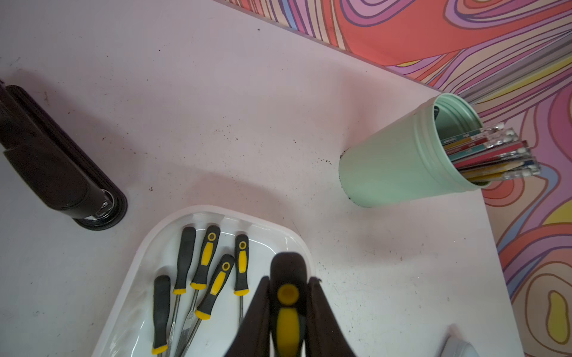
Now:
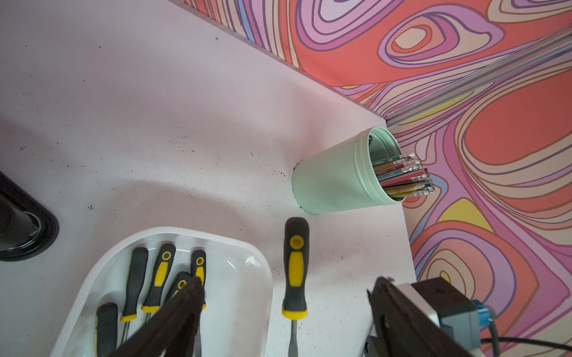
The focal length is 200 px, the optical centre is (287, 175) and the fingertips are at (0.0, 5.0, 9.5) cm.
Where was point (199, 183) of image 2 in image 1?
[242, 169]
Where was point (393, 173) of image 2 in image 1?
[472, 150]
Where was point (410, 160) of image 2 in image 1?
[497, 131]
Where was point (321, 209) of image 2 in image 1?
[374, 201]
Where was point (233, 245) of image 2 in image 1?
[274, 231]
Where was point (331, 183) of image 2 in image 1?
[387, 168]
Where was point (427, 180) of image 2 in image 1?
[528, 156]
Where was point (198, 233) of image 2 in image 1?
[240, 215]
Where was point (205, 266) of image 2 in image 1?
[247, 251]
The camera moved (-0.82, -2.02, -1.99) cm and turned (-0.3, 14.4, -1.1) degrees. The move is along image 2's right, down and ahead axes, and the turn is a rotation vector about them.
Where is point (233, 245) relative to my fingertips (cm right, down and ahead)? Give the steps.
Same point in image 1: (274, 231)
Lens distortion: small, but non-square pixels can throw off triangulation
Estimated depth ≈ 21.9 cm
Right of the camera ≈ -5.9 cm
Down from the camera ≈ 7.2 cm
Offset = (right, down, depth) - fingertips = (-5.9, 7.2, 21.9) - (0.0, 5.0, 9.5) = (-5.9, 2.2, 12.4) cm
If I closed now, would that point be between the fingertips? no
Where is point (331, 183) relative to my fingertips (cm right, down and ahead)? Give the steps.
Same point in image 1: (387, 168)
Lens distortion: small
Corrected for the turn = (387, 168) rotated by (0.3, -14.4, 1.1) degrees = (330, 169)
Shift in y = 169 - 183 = -14 px
Pixels from centre = 169 - 175 = -6 px
Depth = (focal length * move down - pixels from centre * move ahead) / shift = (200 * (-2.02) - (-6) * (-1.99)) / (-14) = (-404 - 11.94) / (-14) = -415.94 / (-14) = 29.7 cm
Right of the camera ≈ 6.6 cm
Down from the camera ≈ 1.0 cm
Offset = (right, down, depth) - fingertips = (6.6, 1.0, 29.7) - (0.0, 5.0, 9.5) = (6.6, -4.0, 20.2) cm
If I closed now, would that point be between the fingertips? no
